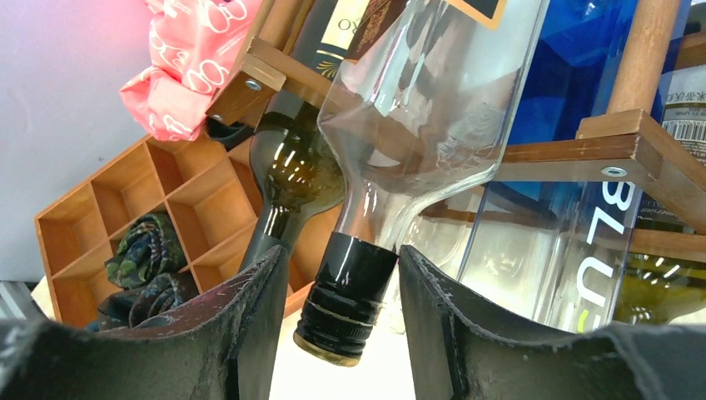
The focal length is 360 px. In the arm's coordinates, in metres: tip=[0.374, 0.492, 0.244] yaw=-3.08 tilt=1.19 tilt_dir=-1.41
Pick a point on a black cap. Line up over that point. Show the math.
Black cap: at (341, 306)
Where the gripper would land: (343, 252)
Error right in the image: about 0.003 m
Error up in the image: about -0.022 m
Image right, in the arm's axes = (cos(yaw), sin(yaw)) = (cos(-3.08), sin(-3.08)) = (-0.998, -0.062)
Image up, in the arm's axes = (-sin(yaw), cos(yaw)) = (0.062, -0.998)
Move = error right * image right + error up * image up = 0.003 * (-0.998, -0.062) + (-0.022) * (0.062, -0.998) = (-0.004, 0.022) m
Goal = tip + move = (0.374, 0.492) + (-0.004, 0.022) = (0.370, 0.514) m
Length of the move = sqrt((-0.004)^2 + 0.022^2) = 0.022 m
Lined up before moving (within 0.02 m)? 0.022 >= 0.02, so no
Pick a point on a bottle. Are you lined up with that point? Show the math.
Bottle: at (297, 175)
Where the gripper would land: (343, 252)
Error right in the image: about -0.043 m
Error up in the image: about 0.057 m
Image right, in the arm's axes = (cos(yaw), sin(yaw)) = (cos(-3.08), sin(-3.08)) = (-0.998, -0.062)
Image up, in the arm's axes = (-sin(yaw), cos(yaw)) = (0.062, -0.998)
Move = error right * image right + error up * image up = -0.043 * (-0.998, -0.062) + 0.057 * (0.062, -0.998) = (0.046, -0.054) m
Goal = tip + move = (0.374, 0.492) + (0.046, -0.054) = (0.420, 0.438) m
Length of the move = sqrt(0.046^2 + (-0.054)^2) = 0.071 m
Lined up (within 0.02 m)? 0.071 >= 0.02, so no
